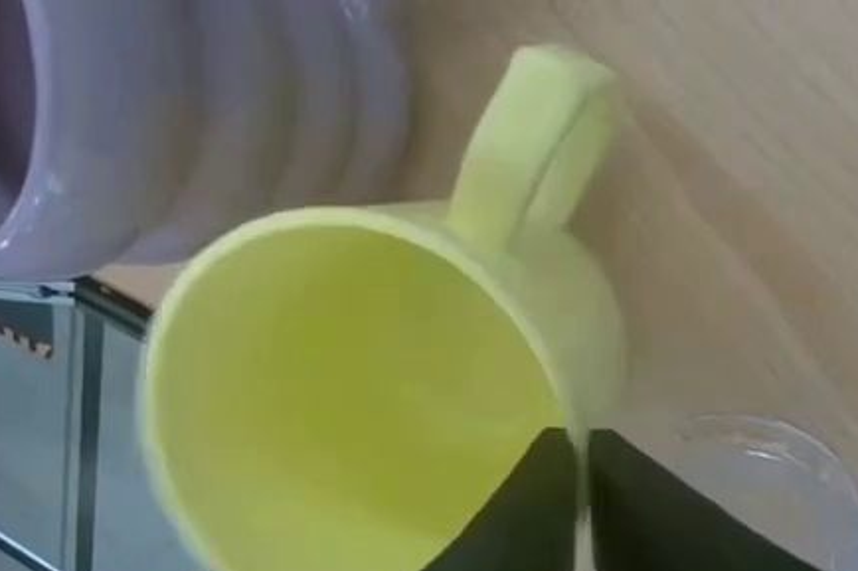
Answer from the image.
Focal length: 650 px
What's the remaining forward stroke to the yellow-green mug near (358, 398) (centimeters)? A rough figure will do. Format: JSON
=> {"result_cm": 4}
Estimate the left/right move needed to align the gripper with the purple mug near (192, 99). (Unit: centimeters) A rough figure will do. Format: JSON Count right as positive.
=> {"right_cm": -7}
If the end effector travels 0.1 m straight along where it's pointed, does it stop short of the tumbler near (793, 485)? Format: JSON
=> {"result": false}
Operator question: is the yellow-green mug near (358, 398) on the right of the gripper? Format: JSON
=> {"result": false}
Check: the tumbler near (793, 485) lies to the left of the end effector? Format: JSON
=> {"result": false}
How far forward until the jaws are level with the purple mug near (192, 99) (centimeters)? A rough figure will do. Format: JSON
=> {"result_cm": 2}
